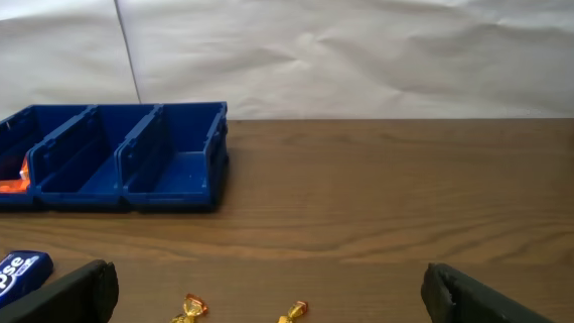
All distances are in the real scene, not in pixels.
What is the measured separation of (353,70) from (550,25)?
0.998 ft

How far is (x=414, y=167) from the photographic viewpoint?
1.538 feet

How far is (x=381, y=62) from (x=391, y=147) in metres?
0.150

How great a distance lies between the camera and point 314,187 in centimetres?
42.5

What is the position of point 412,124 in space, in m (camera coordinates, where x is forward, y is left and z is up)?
(0.589, -0.220, 0.065)

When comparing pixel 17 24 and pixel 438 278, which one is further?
pixel 17 24

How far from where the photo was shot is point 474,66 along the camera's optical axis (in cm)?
56.1

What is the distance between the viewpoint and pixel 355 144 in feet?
1.727

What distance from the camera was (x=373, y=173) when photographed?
456 mm

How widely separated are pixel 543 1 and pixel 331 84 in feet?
1.092

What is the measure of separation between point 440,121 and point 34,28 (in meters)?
0.717

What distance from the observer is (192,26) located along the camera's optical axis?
52.9cm

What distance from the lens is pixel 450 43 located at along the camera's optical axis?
54.2 centimetres

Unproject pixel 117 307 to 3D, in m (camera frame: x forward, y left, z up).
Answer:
(0.272, 0.144, -0.123)

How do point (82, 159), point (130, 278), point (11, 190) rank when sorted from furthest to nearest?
point (82, 159) → point (11, 190) → point (130, 278)

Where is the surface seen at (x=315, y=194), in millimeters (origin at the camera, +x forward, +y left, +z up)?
(412, -35, -41)

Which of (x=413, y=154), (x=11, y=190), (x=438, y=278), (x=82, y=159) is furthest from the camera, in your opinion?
(x=413, y=154)

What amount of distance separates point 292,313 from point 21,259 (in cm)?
24.8

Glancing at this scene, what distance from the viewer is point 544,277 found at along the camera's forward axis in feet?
0.998

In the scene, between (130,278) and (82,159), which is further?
(82,159)

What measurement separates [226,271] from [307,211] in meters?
0.121

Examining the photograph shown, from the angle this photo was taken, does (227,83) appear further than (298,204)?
Yes

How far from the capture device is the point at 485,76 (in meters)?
0.570
